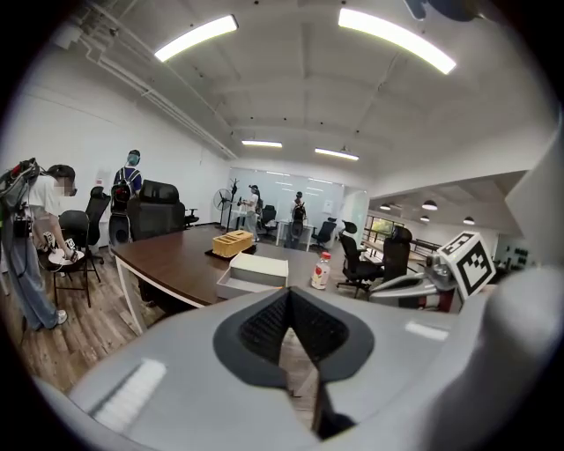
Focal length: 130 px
Operator: Please tell me the depth of the spot at x=247, y=158 as seen from the camera. I need it in cm.
Robot: 465 centimeters.
Operator: Please tell me the depth of the box seen at x=255, y=270 as seen from the camera. I need it in cm.
Robot: 51 centimeters.
Operator: Please tell me the depth of the spot at x=329, y=247 as seen from the camera. I need it in cm.
Robot: 416 centimeters.
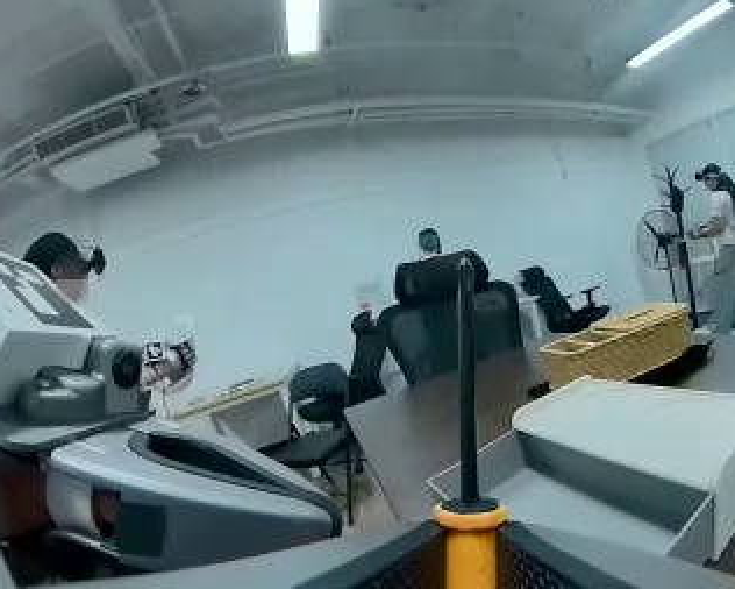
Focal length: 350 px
Operator: Please tell me the depth of the spot at x=215, y=157 as seen from the camera. I need it in cm.
Robot: 346 centimeters.
Operator: Please tell me the depth of the spot at x=526, y=91 as seen from the camera. I need it in cm.
Robot: 331 centimeters.
Operator: Please tell me the depth of the spot at x=322, y=320 as seen from the camera. I need it in cm.
Robot: 331 centimeters.
